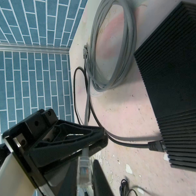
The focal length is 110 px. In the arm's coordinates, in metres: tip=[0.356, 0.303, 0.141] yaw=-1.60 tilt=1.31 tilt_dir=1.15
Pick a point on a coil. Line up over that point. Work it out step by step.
Coil: pixel (110, 50)
Where the gripper would land: (166, 148)
Gap right in the picture ≈ -0.149 m
Gap up in the picture ≈ 0.150 m
Picture right, in the arm's axes = (cos(yaw), sin(yaw)) = (cos(-1.60), sin(-1.60)) = (-0.029, -1.000)
Picture up, in the arm's axes = (-sin(yaw), cos(yaw)) = (1.000, -0.029)
Move = gap right × picture right + gap up × picture up = -0.149 × (-0.029, -1.000) + 0.150 × (1.000, -0.029) = (0.154, 0.145) m
Target = tip + move = (0.356, 0.303) + (0.154, 0.145) = (0.510, 0.448) m
Length of the move = √(0.154² + 0.145²) = 0.212 m
Lined up before the move (within 0.02 m)? 0.212 ≥ 0.02, so no
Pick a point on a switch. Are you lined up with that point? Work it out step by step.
Switch: pixel (187, 93)
Where the gripper would land: (166, 148)
Gap right in the picture ≈ 0.017 m
Gap up in the picture ≈ 0.058 m
Picture right, in the arm's axes = (cos(yaw), sin(yaw)) = (cos(-1.60), sin(-1.60)) = (-0.029, -1.000)
Picture up, in the arm's axes = (-sin(yaw), cos(yaw)) = (1.000, -0.029)
Move = gap right × picture right + gap up × picture up = 0.017 × (-0.029, -1.000) + 0.058 × (1.000, -0.029) = (0.058, -0.019) m
Target = tip + move = (0.356, 0.303) + (0.058, -0.019) = (0.414, 0.284) m
Length of the move = √(0.058² + (-0.019)²) = 0.061 m
Lined up (within 0.02 m)? 0.061 ≥ 0.02, so no
